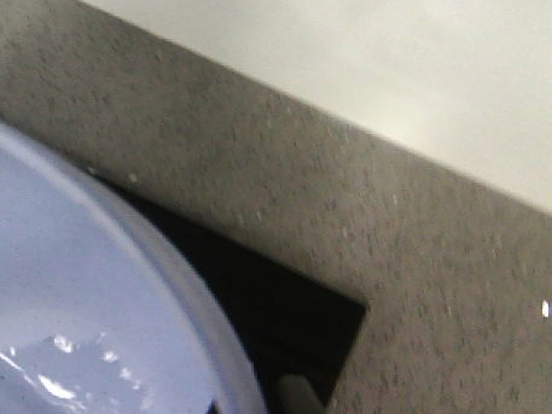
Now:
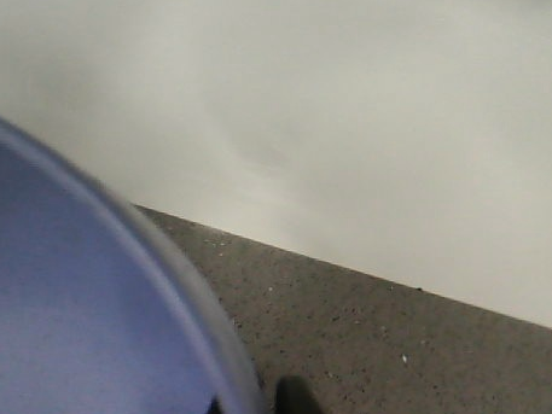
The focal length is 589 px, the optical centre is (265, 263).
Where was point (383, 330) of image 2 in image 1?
[524, 267]
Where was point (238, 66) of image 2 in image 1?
out of view
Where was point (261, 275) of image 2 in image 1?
[386, 182]
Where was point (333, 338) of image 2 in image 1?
[461, 268]
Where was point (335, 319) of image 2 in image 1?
[466, 246]
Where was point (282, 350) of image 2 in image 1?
[396, 272]
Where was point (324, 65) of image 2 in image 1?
out of view
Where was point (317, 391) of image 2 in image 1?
[430, 325]
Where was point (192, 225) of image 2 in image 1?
[315, 111]
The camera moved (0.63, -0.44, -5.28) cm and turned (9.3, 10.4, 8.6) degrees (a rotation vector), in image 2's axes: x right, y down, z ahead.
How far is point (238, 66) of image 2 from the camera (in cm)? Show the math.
Same point in image 1: out of view, so can't triangulate
Estimated depth ≈ 32.4 cm
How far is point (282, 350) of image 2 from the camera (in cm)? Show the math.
Same point in image 1: (396, 272)
Lens distortion: small
Without the rotation = (396, 272) rotated by (-9.3, -10.4, -8.6) degrees = (295, 356)
Shift in x = 295 − 282 = 13 px
Pixels from centre = 295 − 265 = 30 px
Depth = (focal length × move right − pixels from centre × move ahead) ÷ shift = (589 × 0.63 − 30 × (-5.28)) ÷ 13 = (371.07 − (-158.4)) ÷ 13 = 529.47 ÷ 13 = 40.7 cm
